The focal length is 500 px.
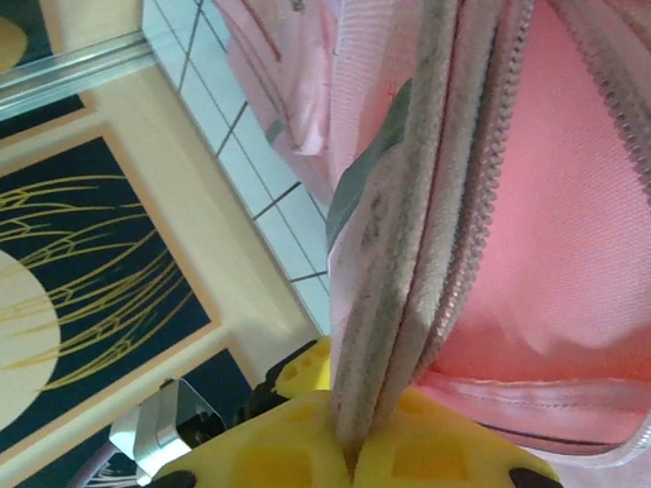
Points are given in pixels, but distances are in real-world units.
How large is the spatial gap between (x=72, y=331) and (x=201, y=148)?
30.8 cm

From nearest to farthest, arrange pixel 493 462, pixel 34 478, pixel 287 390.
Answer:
pixel 493 462, pixel 287 390, pixel 34 478

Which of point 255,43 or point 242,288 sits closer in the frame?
point 255,43

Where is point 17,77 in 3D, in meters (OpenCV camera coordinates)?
(-0.398, -0.215, 0.644)

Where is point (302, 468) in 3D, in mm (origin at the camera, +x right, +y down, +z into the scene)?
(-3, 31, 70)

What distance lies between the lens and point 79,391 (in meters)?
0.656

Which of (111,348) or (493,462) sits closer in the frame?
(493,462)

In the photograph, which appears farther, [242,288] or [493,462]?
[242,288]

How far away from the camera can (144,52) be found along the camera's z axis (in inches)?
28.28

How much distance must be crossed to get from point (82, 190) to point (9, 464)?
354 mm

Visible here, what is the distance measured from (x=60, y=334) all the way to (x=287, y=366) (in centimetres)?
47.9

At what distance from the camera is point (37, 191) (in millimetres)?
665

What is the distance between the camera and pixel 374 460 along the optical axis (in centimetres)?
6.6

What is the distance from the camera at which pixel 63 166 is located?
68.1 cm

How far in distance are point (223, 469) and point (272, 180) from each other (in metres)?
0.515

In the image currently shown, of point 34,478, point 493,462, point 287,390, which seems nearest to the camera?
point 493,462

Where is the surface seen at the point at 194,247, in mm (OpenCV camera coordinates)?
(-190, 4, 730)

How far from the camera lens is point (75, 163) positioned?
686mm

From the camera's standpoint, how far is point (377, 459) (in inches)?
2.61

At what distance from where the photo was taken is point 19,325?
64.1 cm

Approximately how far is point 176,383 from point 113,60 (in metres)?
0.596

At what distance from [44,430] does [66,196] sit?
30.2 cm

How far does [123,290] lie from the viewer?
2.264 ft
